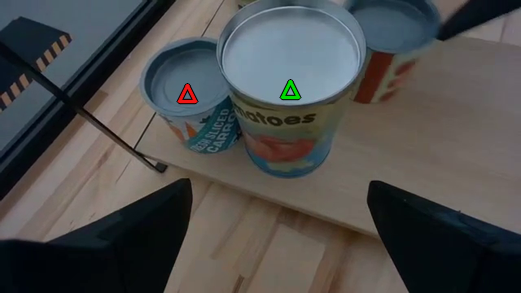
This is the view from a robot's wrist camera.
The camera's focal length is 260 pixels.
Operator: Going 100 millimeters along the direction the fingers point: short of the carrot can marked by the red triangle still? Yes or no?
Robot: No
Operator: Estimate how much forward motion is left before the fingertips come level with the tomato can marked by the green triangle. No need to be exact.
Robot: 18 millimeters
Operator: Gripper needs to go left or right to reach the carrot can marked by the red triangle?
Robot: Left
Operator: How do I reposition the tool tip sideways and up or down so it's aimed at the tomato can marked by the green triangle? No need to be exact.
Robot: 2 millimeters to the right, 41 millimeters up
